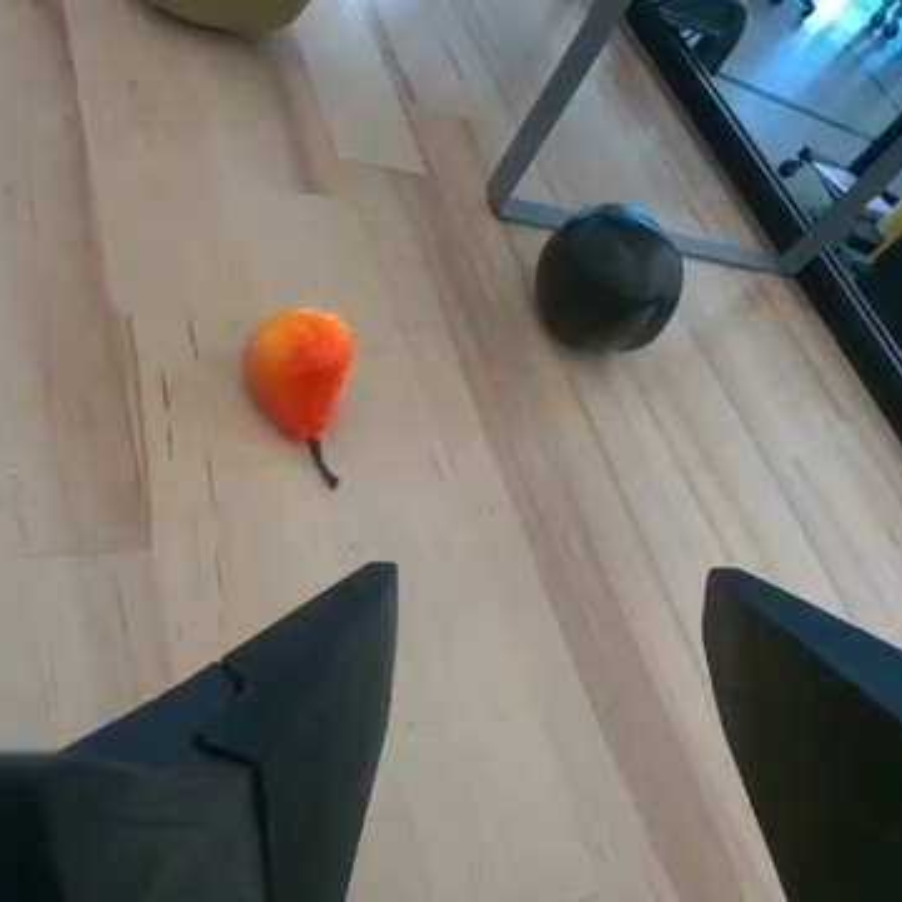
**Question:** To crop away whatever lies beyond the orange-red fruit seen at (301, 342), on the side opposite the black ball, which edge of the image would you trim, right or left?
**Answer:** Left

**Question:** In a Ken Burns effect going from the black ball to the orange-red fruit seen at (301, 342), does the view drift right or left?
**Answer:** Left

